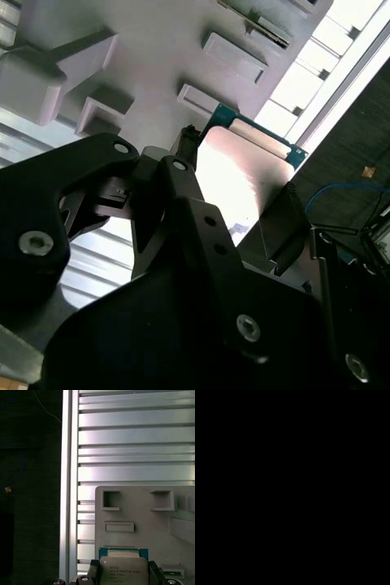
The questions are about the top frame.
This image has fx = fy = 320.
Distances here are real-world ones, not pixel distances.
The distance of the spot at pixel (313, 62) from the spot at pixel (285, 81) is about 2.8cm.
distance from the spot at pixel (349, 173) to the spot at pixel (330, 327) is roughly 132.4cm
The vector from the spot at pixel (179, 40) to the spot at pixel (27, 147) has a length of 19.0cm.
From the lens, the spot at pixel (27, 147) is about 33.6cm away.
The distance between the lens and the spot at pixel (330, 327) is 7.5cm.
